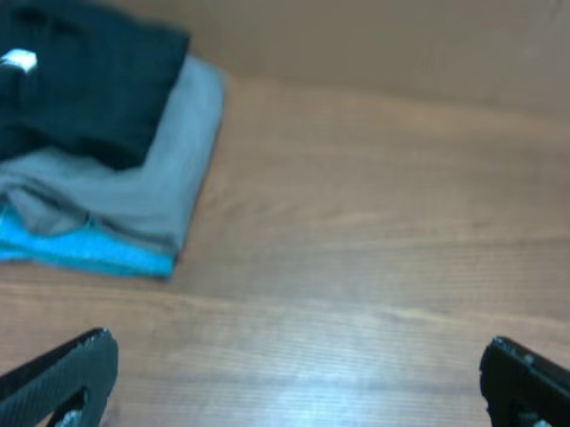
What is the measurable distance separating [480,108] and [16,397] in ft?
2.294

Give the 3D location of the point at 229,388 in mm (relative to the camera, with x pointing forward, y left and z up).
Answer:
(324, 46, -147)

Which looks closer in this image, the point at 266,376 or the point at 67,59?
the point at 266,376

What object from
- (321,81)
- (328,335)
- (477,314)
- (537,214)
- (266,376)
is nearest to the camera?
(266,376)

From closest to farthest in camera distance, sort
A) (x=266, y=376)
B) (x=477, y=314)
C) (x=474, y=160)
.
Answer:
(x=266, y=376), (x=477, y=314), (x=474, y=160)

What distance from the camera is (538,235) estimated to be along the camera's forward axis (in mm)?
468

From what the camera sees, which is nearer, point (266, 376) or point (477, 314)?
point (266, 376)

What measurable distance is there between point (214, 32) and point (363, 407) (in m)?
0.504

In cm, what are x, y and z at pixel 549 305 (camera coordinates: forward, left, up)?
(40.8, -29.1, -10.1)

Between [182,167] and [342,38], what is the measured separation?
0.315 m

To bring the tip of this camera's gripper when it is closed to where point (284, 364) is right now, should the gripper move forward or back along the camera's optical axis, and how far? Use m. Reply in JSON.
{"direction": "forward", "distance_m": 0.246}

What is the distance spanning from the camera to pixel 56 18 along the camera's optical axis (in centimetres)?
42.4

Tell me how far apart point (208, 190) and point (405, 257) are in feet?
0.778

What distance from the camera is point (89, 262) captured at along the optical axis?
0.366 metres

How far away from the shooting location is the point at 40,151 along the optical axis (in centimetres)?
34.8

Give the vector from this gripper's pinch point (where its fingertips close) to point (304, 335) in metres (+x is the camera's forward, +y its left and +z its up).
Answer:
(0.264, -0.015, -0.080)

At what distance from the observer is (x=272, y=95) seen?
22.67 inches

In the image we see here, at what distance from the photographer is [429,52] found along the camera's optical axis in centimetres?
55.6

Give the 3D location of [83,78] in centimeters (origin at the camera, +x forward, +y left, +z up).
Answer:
(38.5, 19.7, 13.2)

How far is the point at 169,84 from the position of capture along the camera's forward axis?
430 millimetres

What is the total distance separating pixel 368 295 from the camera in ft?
1.283

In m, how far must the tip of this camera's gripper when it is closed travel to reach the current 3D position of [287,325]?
0.278

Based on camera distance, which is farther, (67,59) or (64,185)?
(67,59)

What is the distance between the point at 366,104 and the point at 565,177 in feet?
1.024

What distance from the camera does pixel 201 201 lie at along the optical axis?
0.440 m

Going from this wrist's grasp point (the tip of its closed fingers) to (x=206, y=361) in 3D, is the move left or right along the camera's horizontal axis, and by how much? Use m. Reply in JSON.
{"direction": "left", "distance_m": 0.071}

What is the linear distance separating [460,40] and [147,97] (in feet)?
1.428
